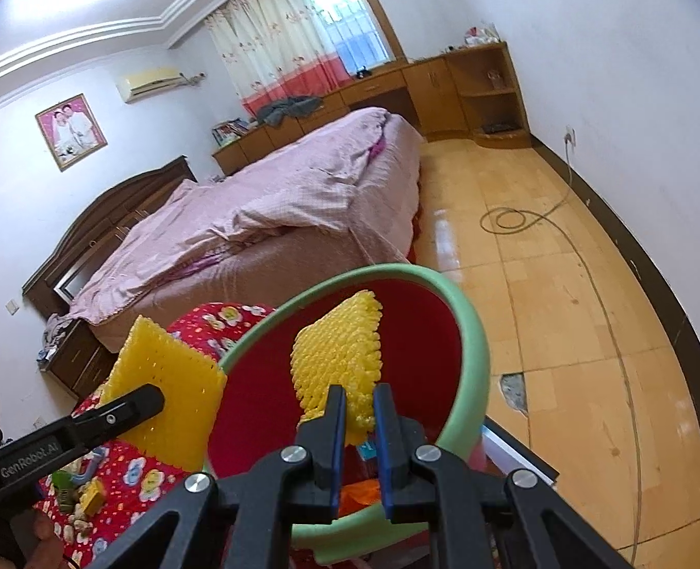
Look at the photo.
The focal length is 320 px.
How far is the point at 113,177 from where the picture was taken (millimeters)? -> 2121 millimeters
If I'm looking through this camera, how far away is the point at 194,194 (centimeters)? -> 245.5 centimeters
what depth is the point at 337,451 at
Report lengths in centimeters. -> 7.9 centimeters
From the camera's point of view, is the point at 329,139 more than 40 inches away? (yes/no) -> yes
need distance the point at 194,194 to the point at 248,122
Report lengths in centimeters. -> 146.4 centimeters
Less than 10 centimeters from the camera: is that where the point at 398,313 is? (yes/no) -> no
